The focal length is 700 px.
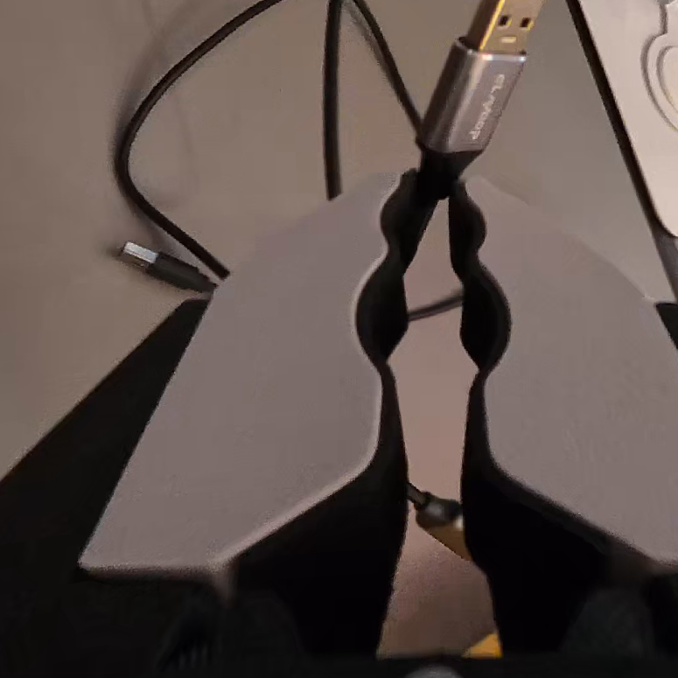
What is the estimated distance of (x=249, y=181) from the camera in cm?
33.0

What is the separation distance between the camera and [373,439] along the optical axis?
0.079m

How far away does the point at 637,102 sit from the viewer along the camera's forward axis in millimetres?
469

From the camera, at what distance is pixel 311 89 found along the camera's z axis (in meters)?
0.349

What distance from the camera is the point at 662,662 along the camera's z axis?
5.5 cm

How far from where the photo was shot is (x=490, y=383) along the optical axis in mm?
83

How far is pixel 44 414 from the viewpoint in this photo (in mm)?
284

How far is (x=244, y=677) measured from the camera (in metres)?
0.059

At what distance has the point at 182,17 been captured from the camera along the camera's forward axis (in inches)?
12.68
